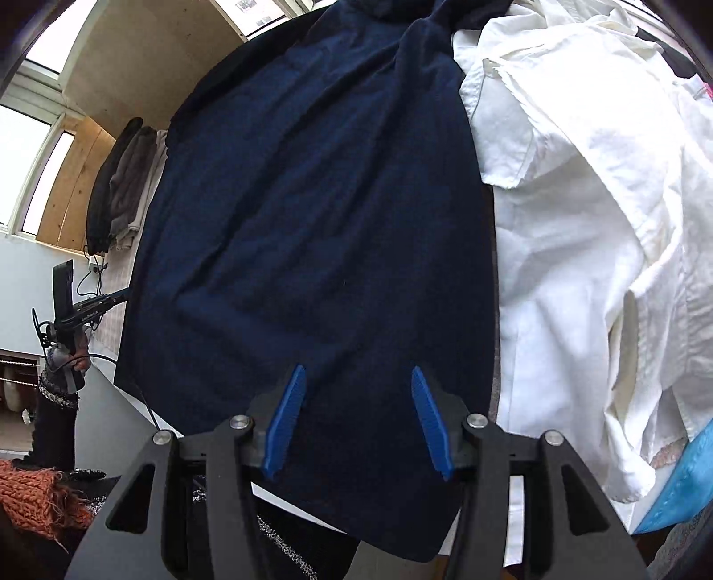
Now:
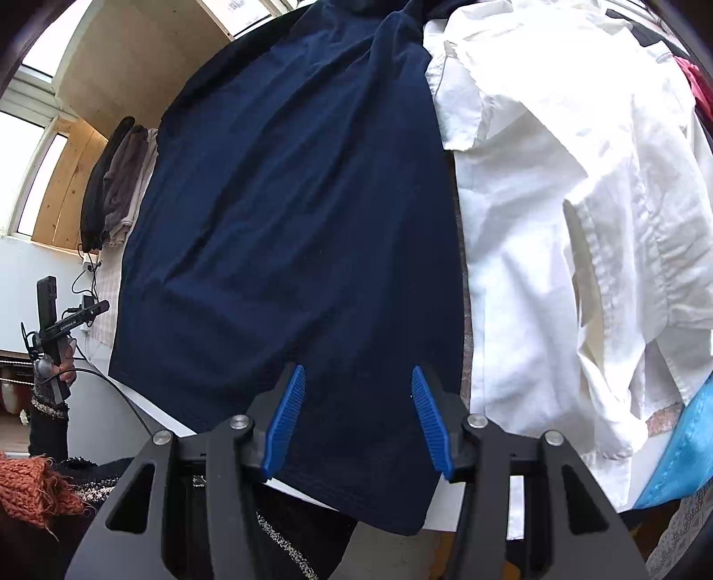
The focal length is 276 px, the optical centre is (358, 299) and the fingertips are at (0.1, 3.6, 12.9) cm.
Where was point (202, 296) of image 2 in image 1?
[217, 314]
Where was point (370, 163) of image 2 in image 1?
[400, 185]
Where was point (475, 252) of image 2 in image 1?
[509, 297]
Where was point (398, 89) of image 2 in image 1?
[428, 104]
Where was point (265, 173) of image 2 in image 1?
[284, 185]
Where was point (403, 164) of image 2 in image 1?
[436, 189]
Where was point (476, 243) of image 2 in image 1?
[511, 288]
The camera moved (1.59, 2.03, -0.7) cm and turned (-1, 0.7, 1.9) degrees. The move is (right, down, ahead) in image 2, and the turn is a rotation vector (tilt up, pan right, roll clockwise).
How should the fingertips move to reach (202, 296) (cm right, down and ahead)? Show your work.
Match in image 1: (217, 314)
Lens distortion: too large to triangulate
Depth by eye ≈ 22.0 cm
Right of the camera ≈ -14.0 cm
Down from the camera ≈ -0.3 cm
From the fingertips = (right, down, depth) - fingertips = (-14.0, -0.3, 22.0) - (0.1, 3.6, 12.9) = (-14.1, -3.9, 9.1) cm
Between the fingers? no
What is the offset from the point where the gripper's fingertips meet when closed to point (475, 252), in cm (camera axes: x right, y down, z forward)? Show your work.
Match in image 1: (509, 297)
Lens distortion: too large to triangulate
Depth by eye ≈ 14.3 cm
Right of the camera ≈ 6.6 cm
Down from the camera ≈ -2.6 cm
From the fingertips = (right, down, depth) - fingertips = (6.6, -2.6, 14.3) - (0.1, 3.6, 12.9) = (6.5, -6.2, 1.4) cm
Between the fingers? no
